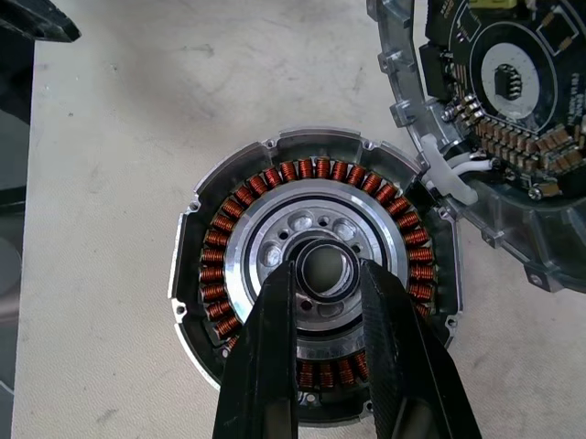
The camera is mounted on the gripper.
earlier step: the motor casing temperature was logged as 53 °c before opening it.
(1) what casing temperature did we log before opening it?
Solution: 53 °c
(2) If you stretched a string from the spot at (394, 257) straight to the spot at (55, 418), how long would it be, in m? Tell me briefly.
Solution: Close to 0.119 m.
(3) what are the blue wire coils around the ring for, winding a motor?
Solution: the coils are copper-orange, not blue
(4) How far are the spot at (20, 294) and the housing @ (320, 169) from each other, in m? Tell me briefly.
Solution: approx 0.116 m
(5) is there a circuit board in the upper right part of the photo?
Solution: yes, there's a dark circuit board up there.
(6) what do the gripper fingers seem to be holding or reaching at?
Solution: the dark ring at the motor's centre
